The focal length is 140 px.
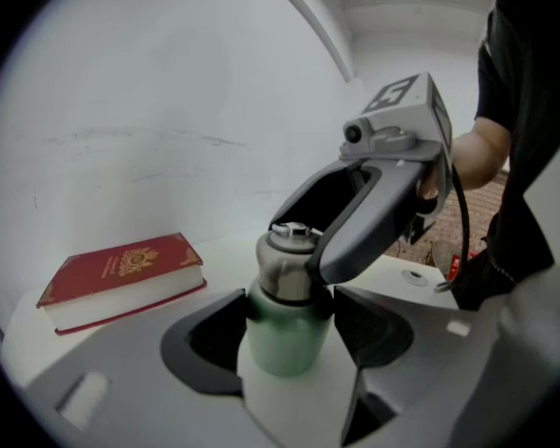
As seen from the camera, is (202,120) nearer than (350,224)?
No

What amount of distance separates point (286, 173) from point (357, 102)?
4.412ft

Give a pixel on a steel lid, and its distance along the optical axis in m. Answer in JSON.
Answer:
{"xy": [284, 260], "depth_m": 0.092}

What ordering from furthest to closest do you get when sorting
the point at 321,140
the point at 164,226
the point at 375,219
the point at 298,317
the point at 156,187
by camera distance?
the point at 321,140, the point at 164,226, the point at 156,187, the point at 298,317, the point at 375,219

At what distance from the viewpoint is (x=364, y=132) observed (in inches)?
3.93

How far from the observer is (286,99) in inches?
19.70

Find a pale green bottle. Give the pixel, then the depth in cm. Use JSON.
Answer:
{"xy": [284, 338], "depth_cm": 9.6}

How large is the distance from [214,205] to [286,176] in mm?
349

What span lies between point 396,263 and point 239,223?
50.1 cm

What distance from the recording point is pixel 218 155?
36.6 cm

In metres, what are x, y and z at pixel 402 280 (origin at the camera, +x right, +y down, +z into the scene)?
(0.285, 0.134, 0.258)

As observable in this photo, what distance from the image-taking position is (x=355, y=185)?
0.124m

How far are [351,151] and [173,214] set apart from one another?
38.6 cm

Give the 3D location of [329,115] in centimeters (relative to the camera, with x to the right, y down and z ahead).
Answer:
(35.4, -78.4, 84.6)

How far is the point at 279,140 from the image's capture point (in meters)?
0.534

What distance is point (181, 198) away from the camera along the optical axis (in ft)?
1.044

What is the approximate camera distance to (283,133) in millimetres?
542

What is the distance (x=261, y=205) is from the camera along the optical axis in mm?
540

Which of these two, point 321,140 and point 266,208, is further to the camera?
point 321,140
